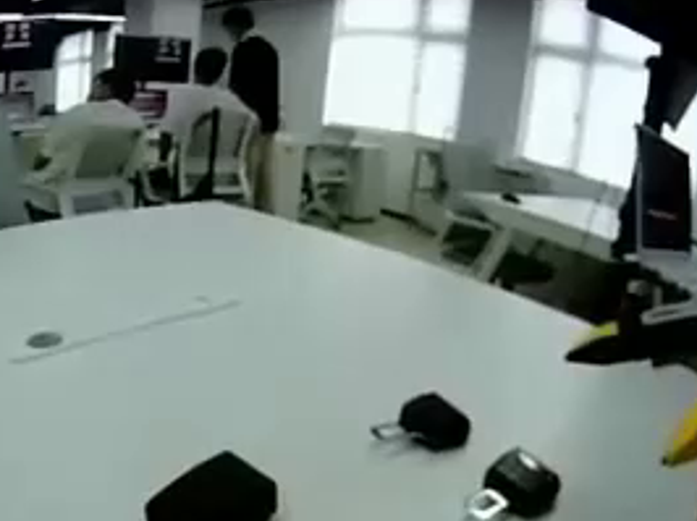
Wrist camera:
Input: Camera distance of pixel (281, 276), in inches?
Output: Around 32.0 in.
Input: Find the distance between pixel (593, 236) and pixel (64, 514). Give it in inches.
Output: Roughly 76.9 in.
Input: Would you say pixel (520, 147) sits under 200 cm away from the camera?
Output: no
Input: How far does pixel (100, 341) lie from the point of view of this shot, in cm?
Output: About 53.1 cm.
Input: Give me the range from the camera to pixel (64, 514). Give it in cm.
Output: It's roughly 28.8 cm from the lens.
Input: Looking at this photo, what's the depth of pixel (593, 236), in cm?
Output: Approximately 189.6 cm.
